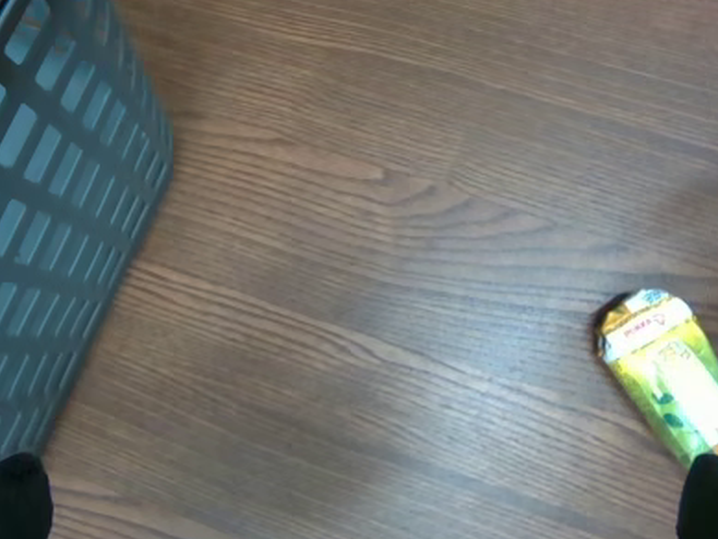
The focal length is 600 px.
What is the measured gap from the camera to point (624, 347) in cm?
39.6

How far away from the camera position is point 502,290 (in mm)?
437

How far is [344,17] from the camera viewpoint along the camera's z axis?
47.9 centimetres

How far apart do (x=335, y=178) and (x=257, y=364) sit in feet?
0.493

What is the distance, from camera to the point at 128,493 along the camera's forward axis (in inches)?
16.57

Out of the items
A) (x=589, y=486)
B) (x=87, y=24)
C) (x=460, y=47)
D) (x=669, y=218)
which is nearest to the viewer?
(x=87, y=24)

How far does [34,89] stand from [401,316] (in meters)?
0.276

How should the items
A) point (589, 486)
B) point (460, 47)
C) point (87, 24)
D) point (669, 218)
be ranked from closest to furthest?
point (87, 24) → point (589, 486) → point (669, 218) → point (460, 47)

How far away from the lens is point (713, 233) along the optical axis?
1.442 feet

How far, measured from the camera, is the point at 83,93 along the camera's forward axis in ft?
0.906

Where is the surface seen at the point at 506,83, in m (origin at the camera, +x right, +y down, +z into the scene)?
(0.114, -0.143, 0.465)

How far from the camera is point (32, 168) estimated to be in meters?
0.263

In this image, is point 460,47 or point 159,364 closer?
point 159,364

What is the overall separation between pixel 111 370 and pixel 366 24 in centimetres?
32.9

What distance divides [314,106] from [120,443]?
0.290m

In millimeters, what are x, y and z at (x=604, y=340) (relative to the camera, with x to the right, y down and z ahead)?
(166, 48, 405)

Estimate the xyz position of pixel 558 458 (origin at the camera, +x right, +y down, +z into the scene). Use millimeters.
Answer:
(138, 132, 416)

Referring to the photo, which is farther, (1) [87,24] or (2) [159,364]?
(2) [159,364]

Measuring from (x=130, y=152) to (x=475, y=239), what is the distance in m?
0.244

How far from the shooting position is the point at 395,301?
0.438 metres

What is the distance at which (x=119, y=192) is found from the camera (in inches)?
13.94

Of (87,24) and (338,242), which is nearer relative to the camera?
(87,24)

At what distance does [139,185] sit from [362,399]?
0.209 meters
